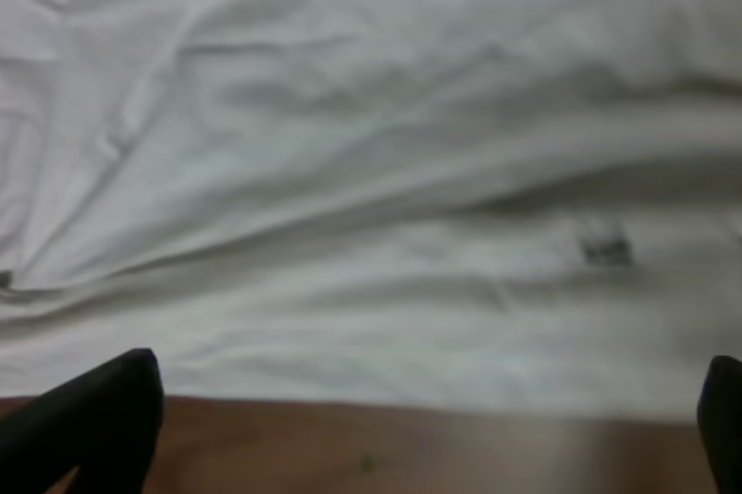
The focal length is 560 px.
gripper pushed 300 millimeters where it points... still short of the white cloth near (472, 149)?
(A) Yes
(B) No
B
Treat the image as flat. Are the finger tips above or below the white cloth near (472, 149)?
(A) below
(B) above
A
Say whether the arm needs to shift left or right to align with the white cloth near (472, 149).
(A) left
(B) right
B
